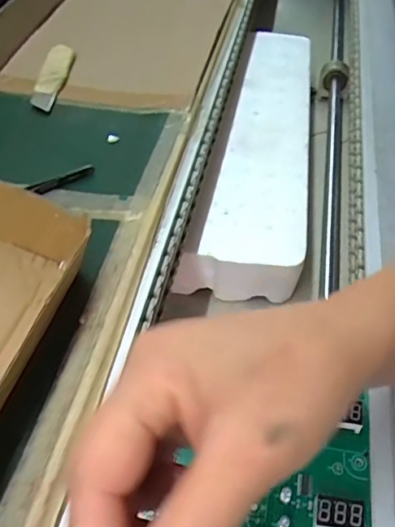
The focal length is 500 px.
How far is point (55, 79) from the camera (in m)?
0.47
